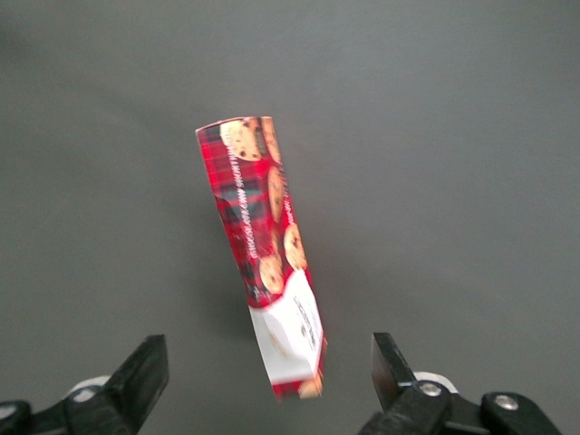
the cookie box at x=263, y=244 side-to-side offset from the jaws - 0.010 metres left
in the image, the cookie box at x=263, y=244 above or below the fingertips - above
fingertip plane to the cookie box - 0.118 metres
